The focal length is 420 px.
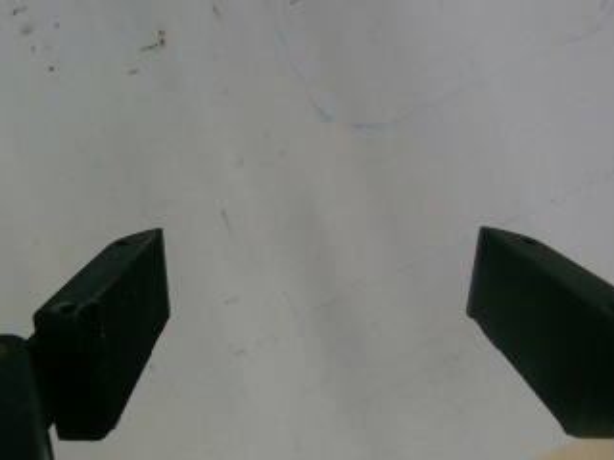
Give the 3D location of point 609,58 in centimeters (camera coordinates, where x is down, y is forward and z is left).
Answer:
(-8.8, 22.1, -15.4)

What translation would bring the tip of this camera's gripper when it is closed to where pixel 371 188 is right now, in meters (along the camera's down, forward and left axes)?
(-0.027, 0.102, -0.030)

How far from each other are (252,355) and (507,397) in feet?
0.444

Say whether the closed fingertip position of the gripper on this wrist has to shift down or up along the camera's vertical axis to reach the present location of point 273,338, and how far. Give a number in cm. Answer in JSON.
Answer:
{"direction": "down", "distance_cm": 4.9}

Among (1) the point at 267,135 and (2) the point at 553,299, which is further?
(1) the point at 267,135

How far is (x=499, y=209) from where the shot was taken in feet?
0.722

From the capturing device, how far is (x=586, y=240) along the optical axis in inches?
8.81

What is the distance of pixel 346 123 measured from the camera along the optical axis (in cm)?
21.2

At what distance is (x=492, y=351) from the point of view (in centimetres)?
22.3

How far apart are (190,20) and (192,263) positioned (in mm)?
122

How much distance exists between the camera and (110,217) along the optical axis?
0.205m

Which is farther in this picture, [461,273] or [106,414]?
[461,273]

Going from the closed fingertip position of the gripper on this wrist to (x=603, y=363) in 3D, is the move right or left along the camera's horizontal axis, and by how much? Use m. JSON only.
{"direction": "right", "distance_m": 0.045}

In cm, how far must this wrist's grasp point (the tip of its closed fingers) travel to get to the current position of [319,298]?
10.6

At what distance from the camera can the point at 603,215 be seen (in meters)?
0.224

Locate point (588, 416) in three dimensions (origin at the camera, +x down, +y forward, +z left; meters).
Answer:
(0.031, 0.072, -0.047)

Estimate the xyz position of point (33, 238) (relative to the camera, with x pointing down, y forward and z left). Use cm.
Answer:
(0.4, 20.2, 13.9)

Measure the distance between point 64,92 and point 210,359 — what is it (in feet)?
0.504

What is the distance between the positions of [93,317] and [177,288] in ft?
0.482

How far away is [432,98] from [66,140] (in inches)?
7.33

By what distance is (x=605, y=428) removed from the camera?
73 mm

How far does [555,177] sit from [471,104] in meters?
0.058

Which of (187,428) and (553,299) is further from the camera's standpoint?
(187,428)

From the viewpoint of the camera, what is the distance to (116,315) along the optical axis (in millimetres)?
73

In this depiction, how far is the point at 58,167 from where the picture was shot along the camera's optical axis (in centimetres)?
20.2
